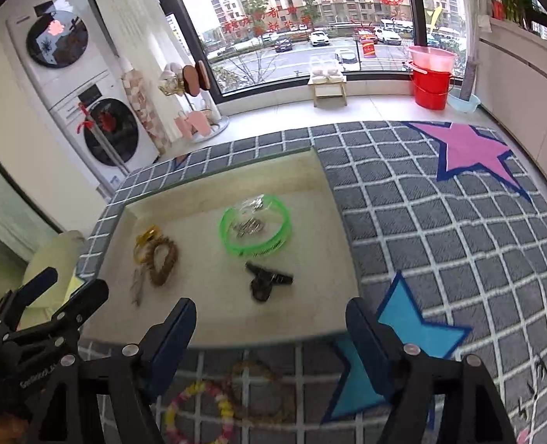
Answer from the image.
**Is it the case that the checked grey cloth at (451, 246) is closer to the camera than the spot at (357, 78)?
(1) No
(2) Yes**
(2)

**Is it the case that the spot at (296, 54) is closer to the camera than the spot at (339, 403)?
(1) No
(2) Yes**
(1)

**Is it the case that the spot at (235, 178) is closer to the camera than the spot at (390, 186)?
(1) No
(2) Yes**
(1)

